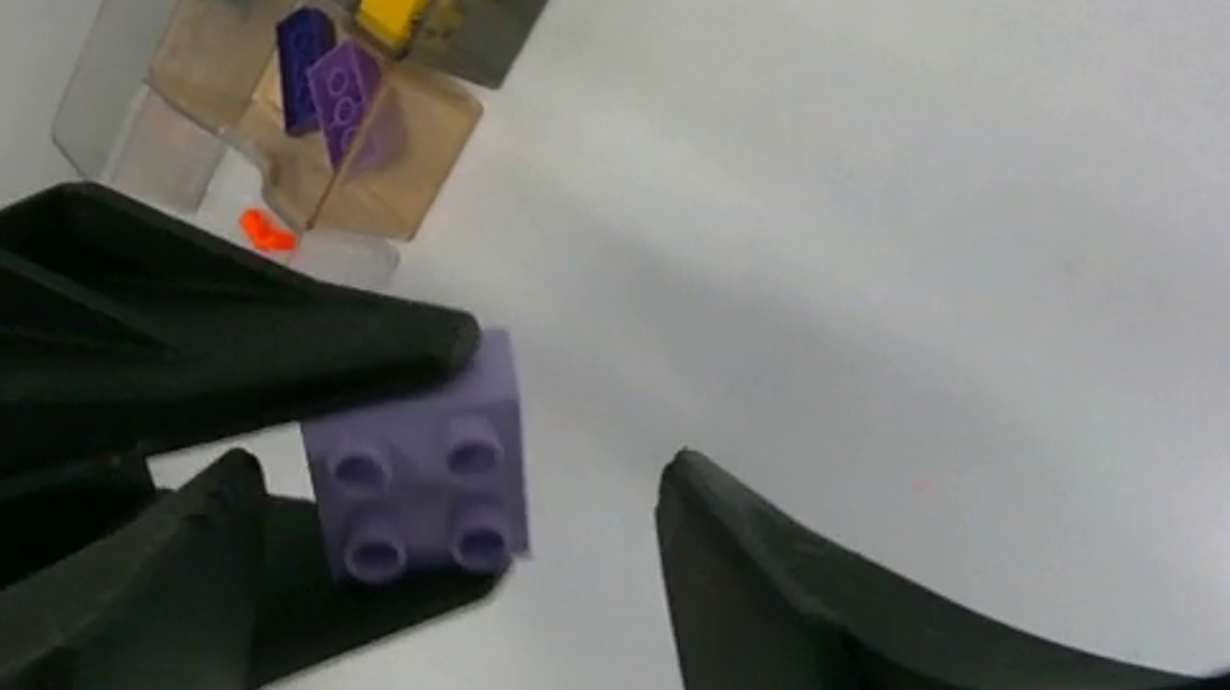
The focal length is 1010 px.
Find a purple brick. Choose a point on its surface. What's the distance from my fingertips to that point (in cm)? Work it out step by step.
Where the fingertips would meet: at (462, 475), depth: about 14.9 cm
Purple brick: at (416, 477), depth: about 14.6 cm
Ahead = object depth - fingertip depth = 14.6 - 14.9 = -0.3 cm
Right of the fingertips: about -0.7 cm
Down from the fingertips: about 0.0 cm
Straight-line distance = sqrt(ahead^2 + right^2 + down^2) = sqrt((-0.3)^2 + (-0.7)^2 + 0.0^2) = 0.8 cm
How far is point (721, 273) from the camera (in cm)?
37.0
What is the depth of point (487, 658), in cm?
42.1
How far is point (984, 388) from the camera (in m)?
0.311
